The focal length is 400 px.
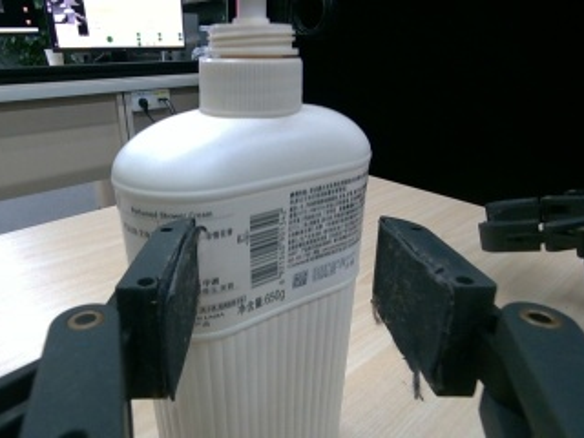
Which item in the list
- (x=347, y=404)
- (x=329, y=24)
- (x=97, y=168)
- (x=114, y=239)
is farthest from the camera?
(x=97, y=168)

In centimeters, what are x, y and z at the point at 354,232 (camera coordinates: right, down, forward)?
(2.4, 0.5, 15.9)

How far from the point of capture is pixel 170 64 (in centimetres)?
117.4

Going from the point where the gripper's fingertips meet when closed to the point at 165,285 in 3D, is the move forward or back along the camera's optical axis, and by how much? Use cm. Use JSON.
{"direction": "back", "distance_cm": 4.2}

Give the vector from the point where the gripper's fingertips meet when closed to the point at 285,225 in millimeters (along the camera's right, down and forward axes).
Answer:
(-2, -5, 23)

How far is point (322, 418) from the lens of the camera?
0.186 m

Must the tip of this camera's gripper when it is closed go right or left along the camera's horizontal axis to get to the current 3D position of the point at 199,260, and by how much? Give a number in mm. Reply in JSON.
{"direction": "left", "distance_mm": 28}

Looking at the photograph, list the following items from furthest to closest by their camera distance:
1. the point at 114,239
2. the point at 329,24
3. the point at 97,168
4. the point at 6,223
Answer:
the point at 6,223 > the point at 97,168 > the point at 329,24 > the point at 114,239

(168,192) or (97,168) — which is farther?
(97,168)

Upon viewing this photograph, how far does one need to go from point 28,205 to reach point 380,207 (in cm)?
213.9

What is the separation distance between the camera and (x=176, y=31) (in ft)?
6.024

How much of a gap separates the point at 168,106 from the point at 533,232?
5.235ft

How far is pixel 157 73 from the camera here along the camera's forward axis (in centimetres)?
115.4

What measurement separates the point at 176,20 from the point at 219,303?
201.0 centimetres

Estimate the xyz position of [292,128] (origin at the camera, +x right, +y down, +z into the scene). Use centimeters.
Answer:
(0.0, -3.0, 13.1)

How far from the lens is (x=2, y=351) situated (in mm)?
284

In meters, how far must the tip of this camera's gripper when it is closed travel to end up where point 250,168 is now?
0.028

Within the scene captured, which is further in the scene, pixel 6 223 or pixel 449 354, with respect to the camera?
pixel 6 223

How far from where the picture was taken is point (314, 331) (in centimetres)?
16.4

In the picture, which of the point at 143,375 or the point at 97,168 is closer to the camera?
the point at 143,375

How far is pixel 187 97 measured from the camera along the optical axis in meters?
1.722

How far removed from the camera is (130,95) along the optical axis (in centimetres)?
154.3

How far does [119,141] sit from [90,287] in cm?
138.7

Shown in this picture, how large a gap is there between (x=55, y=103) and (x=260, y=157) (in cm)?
159.6

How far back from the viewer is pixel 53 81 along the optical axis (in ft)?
3.201

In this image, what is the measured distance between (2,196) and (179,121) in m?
1.625

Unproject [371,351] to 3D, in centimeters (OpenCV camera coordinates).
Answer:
(5.9, 10.0, 30.4)
